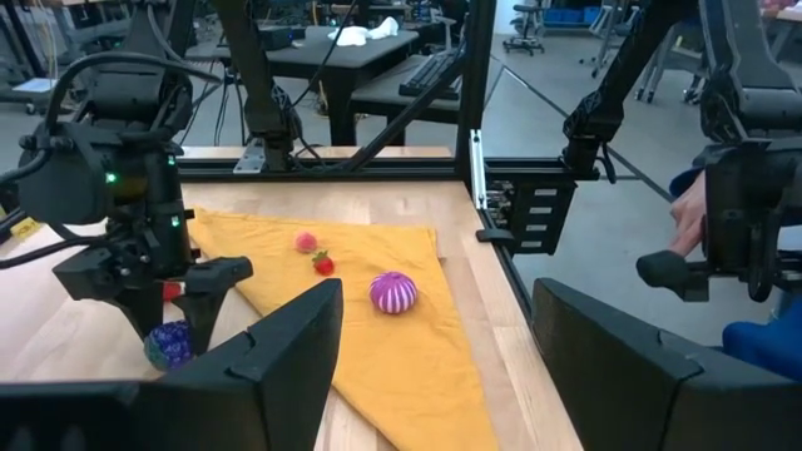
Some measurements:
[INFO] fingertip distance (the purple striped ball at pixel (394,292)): 368 mm
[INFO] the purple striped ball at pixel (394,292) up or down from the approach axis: down
